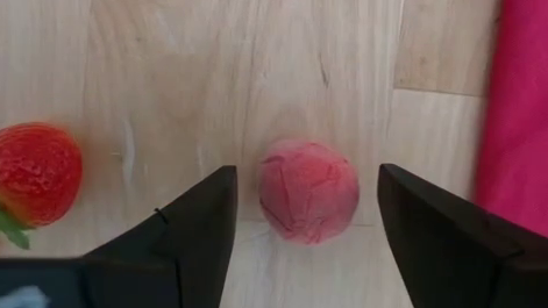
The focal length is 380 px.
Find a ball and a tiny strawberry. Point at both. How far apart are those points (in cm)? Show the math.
Ball: at (308, 185), depth: about 10.5 cm
Tiny strawberry: at (11, 190), depth: about 8.6 cm
Offset in the image plane: about 7.1 cm
Depth offset = 10.5 - 8.6 = 1.9 cm
Total distance = sqrt(offset in the image plane^2 + depth offset^2) = sqrt(7.1^2 + 1.9^2) = 7.3 cm
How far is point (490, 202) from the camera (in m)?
0.13
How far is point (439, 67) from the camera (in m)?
0.12
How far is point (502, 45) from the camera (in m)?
0.13
